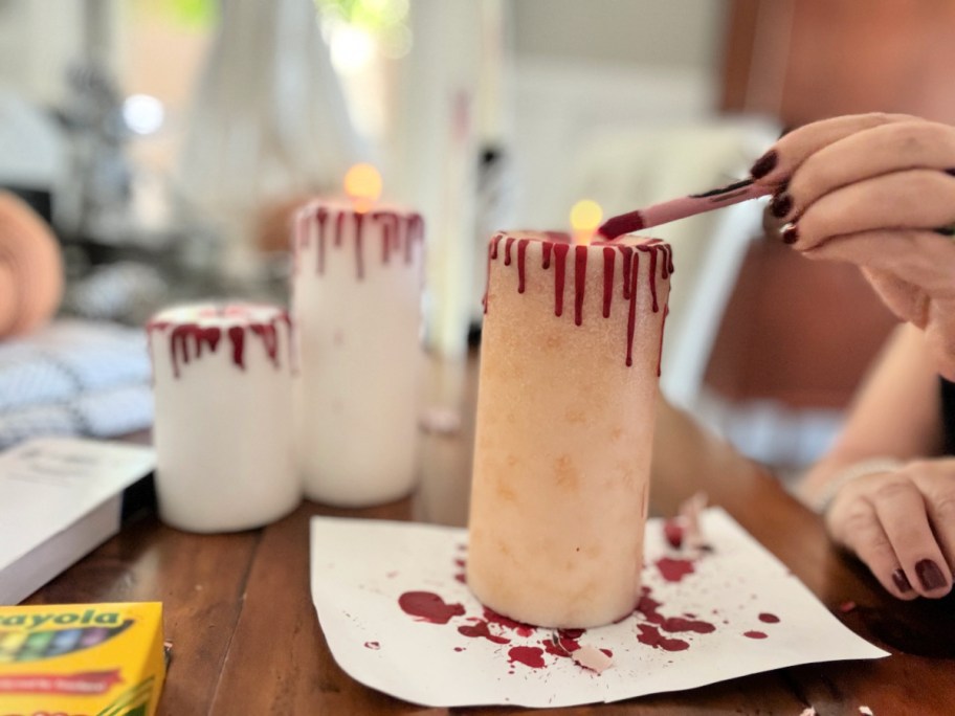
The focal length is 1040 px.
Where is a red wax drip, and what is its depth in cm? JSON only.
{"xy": [633, 299], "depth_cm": 41.4}
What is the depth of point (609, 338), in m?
0.412
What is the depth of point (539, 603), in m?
0.428
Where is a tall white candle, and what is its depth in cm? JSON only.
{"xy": [564, 427], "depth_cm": 41.7}
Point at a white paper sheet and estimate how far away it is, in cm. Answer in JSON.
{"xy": [520, 659], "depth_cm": 40.0}
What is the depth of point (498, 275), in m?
0.425
